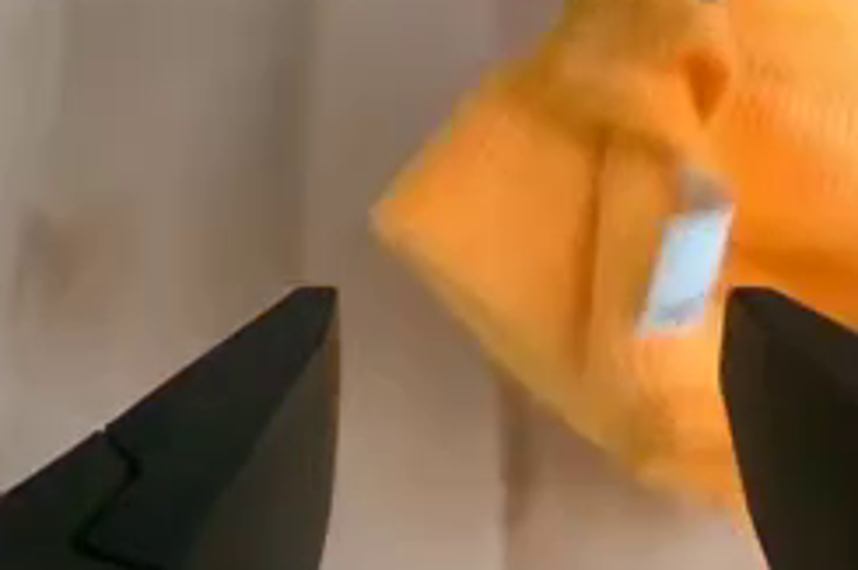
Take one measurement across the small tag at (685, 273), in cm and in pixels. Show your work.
True size ≈ 2.3 cm
Edge pixels: (669, 330), (711, 186)
Apparent size = √((711 - 669)² + (330 - 186)²) = 150 px
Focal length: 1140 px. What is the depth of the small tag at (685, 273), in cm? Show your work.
Distance from the camera = focal length · true size / apparent size = 1140 · 2.3 / 150 = 17.5 cm
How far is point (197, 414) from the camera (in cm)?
7.7
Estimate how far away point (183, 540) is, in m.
0.061
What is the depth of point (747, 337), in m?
0.100
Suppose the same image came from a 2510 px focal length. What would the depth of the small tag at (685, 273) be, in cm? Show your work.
Distance from the camera = focal length · true size / apparent size = 2510 · 2.3 / 150 = 38.5 cm
